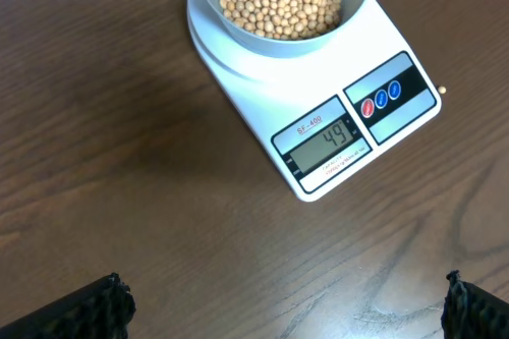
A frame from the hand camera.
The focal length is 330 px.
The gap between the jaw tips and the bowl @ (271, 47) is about 17.4cm.
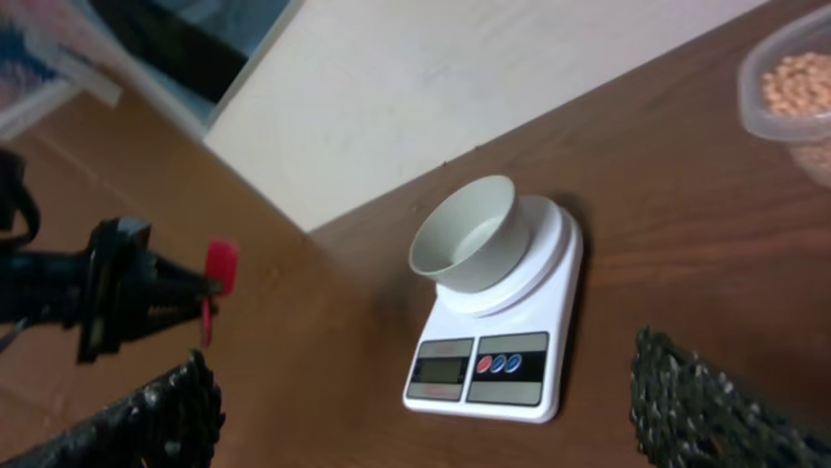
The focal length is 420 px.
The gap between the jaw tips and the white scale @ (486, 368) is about 24.8cm.
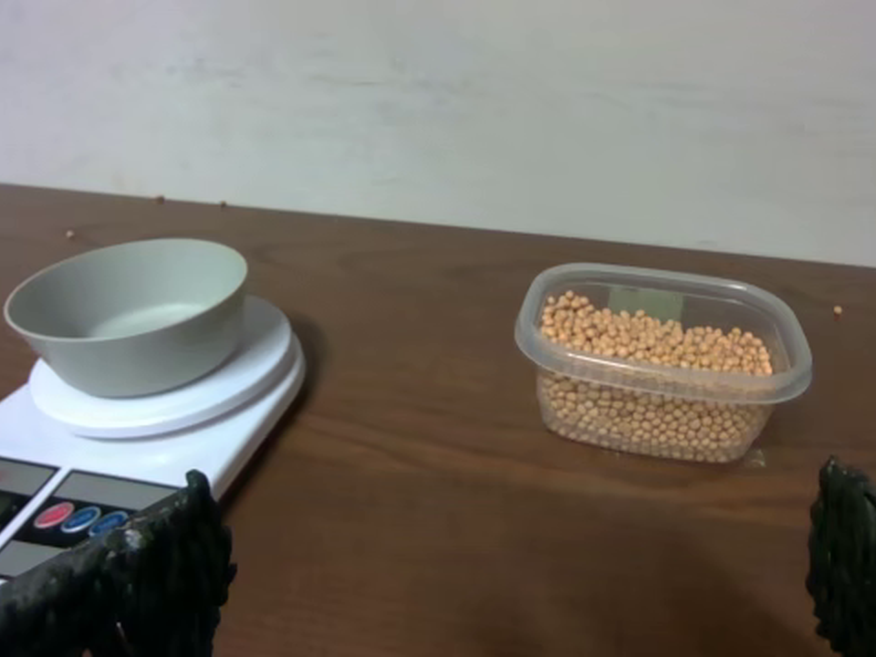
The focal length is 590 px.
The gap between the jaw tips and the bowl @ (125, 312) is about 36.8cm.
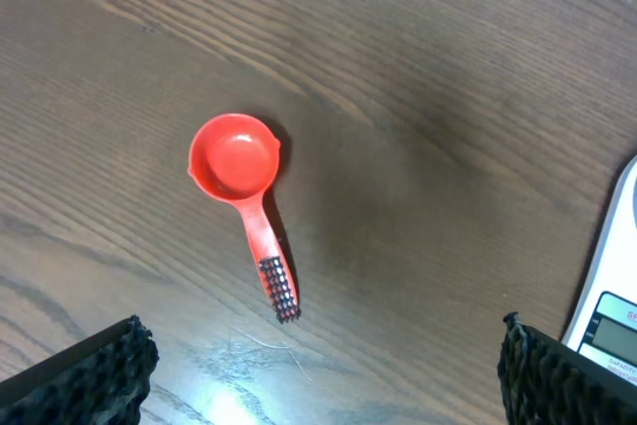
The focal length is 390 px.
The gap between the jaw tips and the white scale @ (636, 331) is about 28.4cm.
